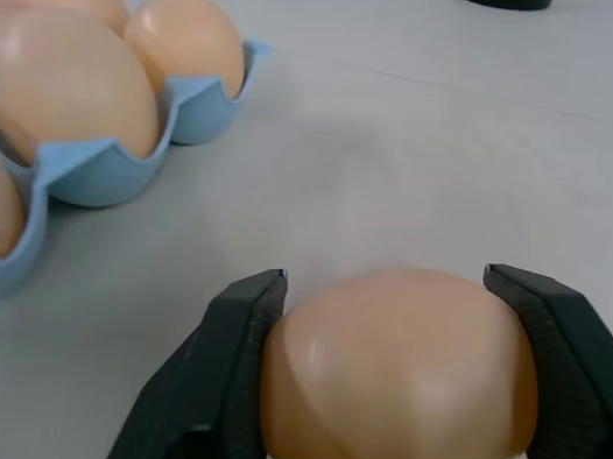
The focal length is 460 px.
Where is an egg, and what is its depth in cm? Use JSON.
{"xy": [399, 382], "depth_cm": 6.6}
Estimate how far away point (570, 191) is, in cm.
18.3
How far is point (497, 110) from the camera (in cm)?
22.8
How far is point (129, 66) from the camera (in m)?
0.142
